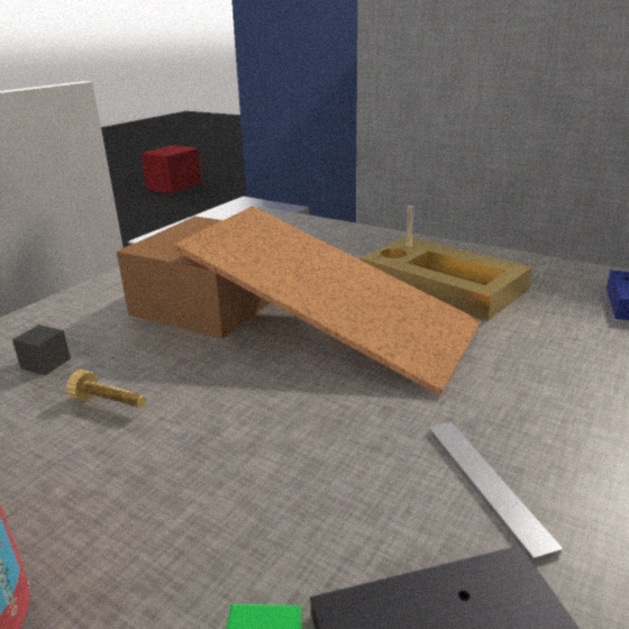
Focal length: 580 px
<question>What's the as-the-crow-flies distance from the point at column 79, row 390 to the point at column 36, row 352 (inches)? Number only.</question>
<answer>2.1</answer>
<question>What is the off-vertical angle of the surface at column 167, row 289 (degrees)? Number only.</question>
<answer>0</answer>
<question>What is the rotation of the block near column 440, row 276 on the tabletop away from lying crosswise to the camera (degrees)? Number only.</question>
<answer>42</answer>
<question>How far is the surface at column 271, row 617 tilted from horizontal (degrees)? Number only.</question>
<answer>0</answer>
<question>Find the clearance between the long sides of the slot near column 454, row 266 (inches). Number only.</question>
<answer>1.4</answer>
